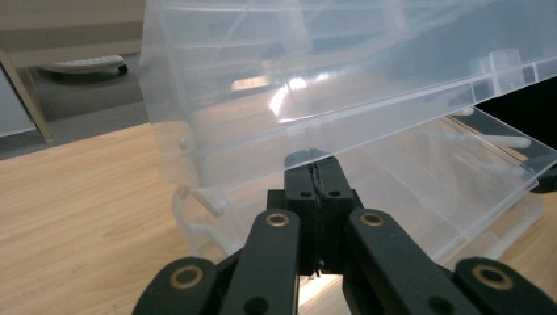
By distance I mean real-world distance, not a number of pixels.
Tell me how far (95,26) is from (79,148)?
1003 millimetres

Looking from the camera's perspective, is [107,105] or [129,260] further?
[107,105]

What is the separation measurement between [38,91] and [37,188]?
156.8 cm

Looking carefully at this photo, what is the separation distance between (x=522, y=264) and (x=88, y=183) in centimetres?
53.9

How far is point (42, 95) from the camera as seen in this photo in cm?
147.9

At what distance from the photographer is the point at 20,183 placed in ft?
1.122

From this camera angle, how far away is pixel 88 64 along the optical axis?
1.588 meters

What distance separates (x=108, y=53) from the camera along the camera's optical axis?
1.212m

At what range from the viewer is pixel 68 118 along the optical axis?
1360 mm

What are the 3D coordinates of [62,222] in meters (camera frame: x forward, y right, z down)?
(0.310, -0.238, 0.071)

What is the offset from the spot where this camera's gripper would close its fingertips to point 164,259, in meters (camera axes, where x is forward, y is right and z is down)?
(0.180, -0.127, 0.098)

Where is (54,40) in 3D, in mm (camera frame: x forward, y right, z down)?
(1076, -855, -448)

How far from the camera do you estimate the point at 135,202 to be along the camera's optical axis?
34.1 centimetres

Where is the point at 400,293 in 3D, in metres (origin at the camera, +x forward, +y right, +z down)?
(0.051, 0.022, 0.024)

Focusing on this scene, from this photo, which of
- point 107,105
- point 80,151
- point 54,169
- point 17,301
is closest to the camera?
point 17,301

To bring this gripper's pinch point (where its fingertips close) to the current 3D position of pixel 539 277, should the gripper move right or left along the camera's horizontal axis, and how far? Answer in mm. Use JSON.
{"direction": "right", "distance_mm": 292}

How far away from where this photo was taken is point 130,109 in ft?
4.834

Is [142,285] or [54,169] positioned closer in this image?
[142,285]

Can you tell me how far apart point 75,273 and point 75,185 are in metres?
0.122

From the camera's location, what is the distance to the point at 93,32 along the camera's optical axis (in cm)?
113.9

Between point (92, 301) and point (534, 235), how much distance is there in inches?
20.54

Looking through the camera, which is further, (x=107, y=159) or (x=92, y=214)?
(x=107, y=159)

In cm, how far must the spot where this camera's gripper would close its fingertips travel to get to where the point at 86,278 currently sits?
27.1

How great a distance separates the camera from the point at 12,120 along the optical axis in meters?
1.117

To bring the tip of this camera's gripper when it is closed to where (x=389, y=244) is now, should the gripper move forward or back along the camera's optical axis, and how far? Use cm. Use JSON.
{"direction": "back", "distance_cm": 5.0}

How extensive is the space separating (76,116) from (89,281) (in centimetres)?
140.9

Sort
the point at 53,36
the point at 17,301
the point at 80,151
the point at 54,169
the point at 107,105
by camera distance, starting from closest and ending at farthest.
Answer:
the point at 17,301
the point at 54,169
the point at 80,151
the point at 53,36
the point at 107,105
